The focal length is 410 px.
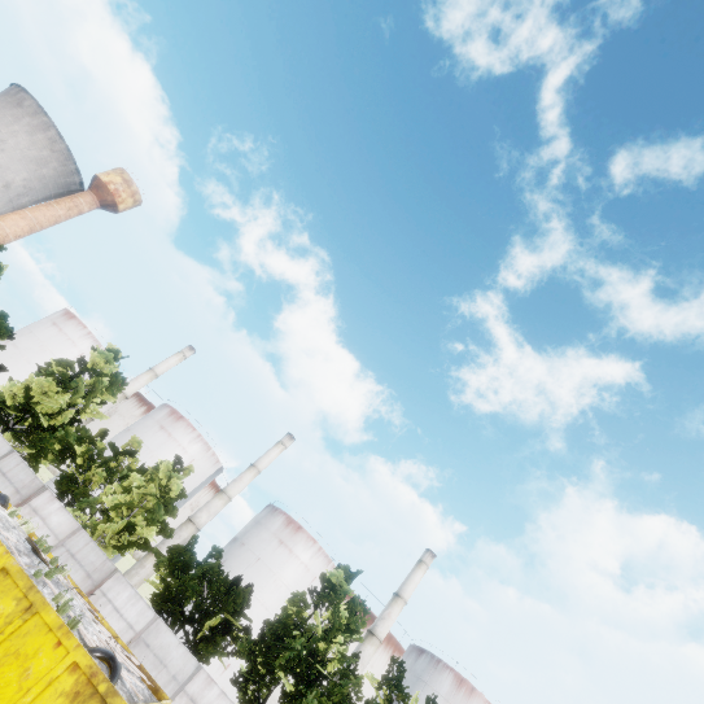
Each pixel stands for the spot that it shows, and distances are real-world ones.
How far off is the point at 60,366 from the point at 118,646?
61.1ft

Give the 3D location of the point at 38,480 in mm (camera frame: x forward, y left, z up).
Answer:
(21306, 15541, -6507)

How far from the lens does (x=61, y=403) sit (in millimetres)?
25522

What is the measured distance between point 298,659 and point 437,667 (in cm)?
3301

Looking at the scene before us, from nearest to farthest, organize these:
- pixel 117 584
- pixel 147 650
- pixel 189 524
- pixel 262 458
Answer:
pixel 147 650 → pixel 117 584 → pixel 189 524 → pixel 262 458

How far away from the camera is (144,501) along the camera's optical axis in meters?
23.5

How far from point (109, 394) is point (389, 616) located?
120 feet

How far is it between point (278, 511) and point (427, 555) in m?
19.1

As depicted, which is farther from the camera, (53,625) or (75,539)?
(75,539)

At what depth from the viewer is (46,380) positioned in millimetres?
24921

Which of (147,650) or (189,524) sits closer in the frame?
(147,650)

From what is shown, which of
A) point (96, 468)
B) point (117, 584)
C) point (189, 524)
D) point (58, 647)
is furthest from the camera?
point (189, 524)

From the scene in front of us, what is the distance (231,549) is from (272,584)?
271 inches

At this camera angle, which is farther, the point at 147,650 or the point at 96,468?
the point at 96,468

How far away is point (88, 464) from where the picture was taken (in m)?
27.0

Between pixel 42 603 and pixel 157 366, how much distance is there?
52.8 m

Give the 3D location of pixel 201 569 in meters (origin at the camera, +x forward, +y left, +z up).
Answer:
(22.94, 8.29, -12.21)

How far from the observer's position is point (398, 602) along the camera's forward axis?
45.0 m

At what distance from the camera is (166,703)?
14039 millimetres

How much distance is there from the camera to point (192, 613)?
2174 centimetres

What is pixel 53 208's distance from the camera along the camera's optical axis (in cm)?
7935

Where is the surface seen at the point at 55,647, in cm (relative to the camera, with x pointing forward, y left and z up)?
(1163, 823, -829)

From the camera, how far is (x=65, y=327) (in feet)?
211
